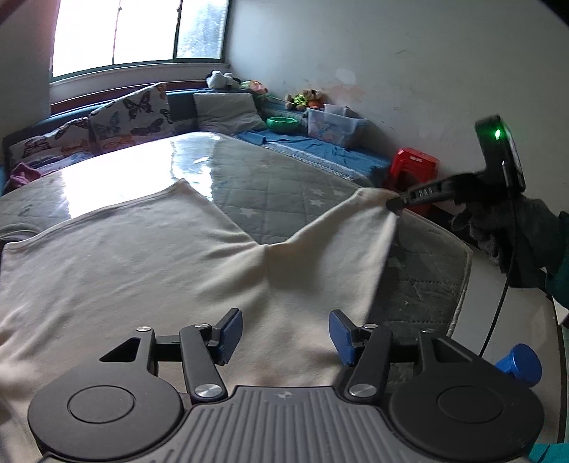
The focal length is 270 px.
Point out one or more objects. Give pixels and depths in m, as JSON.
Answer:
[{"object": "cream-white garment", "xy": [142, 264], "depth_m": 0.219}, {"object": "grey quilted star-pattern table cover", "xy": [270, 189], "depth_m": 0.389}]

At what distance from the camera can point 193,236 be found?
26.1 cm

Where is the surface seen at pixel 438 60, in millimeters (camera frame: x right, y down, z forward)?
(1118, -1388, 1308)

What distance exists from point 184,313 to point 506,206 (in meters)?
0.317

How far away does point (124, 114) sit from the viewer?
138.7 centimetres

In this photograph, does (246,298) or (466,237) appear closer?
(246,298)

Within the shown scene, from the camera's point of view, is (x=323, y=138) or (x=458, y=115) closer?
(x=458, y=115)

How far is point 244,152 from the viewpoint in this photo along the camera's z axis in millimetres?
527

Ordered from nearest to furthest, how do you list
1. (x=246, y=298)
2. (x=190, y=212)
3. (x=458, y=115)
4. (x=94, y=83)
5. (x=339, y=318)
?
(x=339, y=318) → (x=246, y=298) → (x=190, y=212) → (x=458, y=115) → (x=94, y=83)

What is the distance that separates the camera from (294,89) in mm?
2217

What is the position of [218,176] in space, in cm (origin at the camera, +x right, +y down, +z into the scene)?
(-10.9, -12.2, 41.1)

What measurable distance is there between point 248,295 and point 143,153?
1.540 ft

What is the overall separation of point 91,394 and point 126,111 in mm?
1968

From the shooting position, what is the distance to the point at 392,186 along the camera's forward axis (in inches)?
66.79

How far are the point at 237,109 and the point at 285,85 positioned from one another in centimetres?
63.2

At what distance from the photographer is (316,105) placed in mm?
2076

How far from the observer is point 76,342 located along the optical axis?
0.464 ft

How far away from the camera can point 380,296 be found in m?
0.234
